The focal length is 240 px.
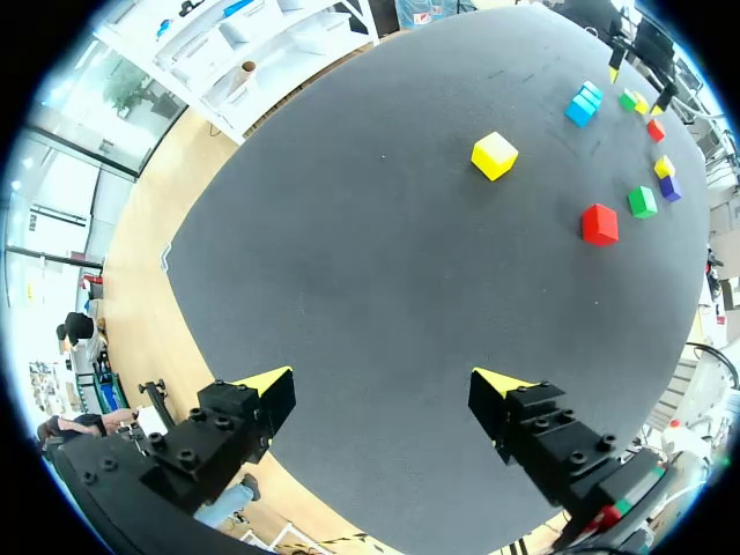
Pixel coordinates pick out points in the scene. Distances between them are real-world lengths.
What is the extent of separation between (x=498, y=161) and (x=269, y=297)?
0.823 ft

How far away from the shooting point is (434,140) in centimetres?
21.4

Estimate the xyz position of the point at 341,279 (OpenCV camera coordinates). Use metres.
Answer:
(-0.035, -0.003, 0.217)

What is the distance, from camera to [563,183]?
0.610 feet

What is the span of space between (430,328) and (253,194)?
0.801 ft

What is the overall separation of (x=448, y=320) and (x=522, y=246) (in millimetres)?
95

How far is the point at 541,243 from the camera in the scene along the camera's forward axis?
0.613 feet

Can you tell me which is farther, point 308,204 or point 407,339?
point 308,204

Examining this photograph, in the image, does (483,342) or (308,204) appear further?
(308,204)

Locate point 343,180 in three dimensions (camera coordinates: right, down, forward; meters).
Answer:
(-0.037, -0.101, 0.226)

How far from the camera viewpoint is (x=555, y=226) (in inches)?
7.29

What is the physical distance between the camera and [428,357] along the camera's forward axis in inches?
7.74

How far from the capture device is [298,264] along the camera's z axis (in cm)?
22.6

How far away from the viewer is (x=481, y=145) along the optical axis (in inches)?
6.90

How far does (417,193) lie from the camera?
21.1 cm

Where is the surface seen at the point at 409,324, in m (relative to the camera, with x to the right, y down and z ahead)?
(0.024, 0.035, 0.202)

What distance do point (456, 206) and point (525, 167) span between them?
0.307 ft

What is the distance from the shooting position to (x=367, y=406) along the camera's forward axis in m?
0.201

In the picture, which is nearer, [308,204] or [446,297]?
[446,297]

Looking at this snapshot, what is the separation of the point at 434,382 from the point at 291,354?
13.6 centimetres

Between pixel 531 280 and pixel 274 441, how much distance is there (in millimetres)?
315
